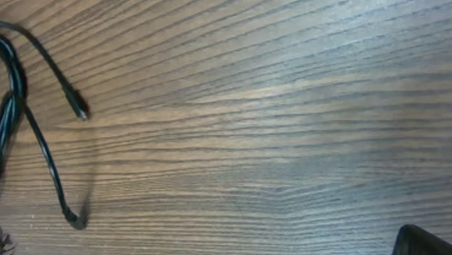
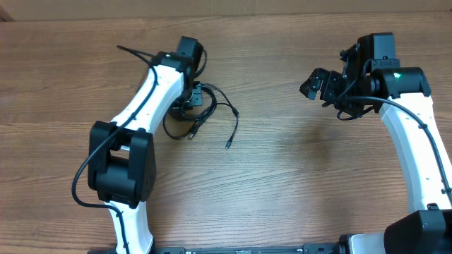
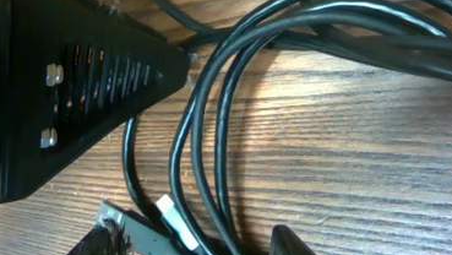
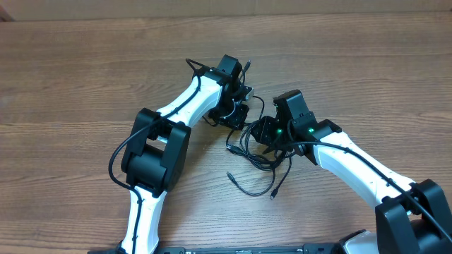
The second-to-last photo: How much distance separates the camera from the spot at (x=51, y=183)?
9.3in.

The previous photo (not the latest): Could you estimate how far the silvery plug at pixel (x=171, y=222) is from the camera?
7.3in.

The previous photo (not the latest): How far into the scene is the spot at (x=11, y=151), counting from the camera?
4.1in.

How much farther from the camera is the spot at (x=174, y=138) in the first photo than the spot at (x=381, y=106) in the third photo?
6.9in.

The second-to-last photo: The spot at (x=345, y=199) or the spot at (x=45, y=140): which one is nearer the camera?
The spot at (x=45, y=140).

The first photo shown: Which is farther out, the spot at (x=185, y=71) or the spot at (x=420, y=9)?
The spot at (x=185, y=71).

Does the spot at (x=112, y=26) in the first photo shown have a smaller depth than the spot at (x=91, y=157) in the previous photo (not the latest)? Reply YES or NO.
NO.

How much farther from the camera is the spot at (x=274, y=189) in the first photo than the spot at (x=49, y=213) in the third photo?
2.0in.

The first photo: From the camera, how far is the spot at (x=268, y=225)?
11.8in.

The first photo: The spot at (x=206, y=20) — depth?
11.3in.

